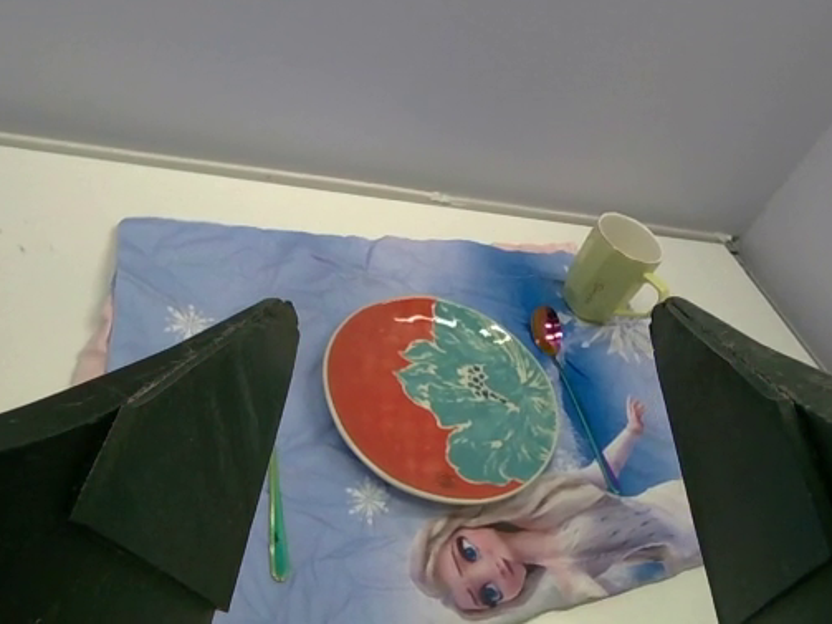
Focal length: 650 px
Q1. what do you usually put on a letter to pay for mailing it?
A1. a postage stamp

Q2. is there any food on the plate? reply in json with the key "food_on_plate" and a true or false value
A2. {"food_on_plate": false}

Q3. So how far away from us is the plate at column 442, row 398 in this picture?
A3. 0.571 meters

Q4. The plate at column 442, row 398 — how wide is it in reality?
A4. 0.215 meters

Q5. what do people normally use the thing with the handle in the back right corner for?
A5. drinking hot drinks

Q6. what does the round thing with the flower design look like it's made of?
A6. it looks like it's made of glazed ceramic.

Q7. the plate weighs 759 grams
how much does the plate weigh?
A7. the plate weighs 759 grams.

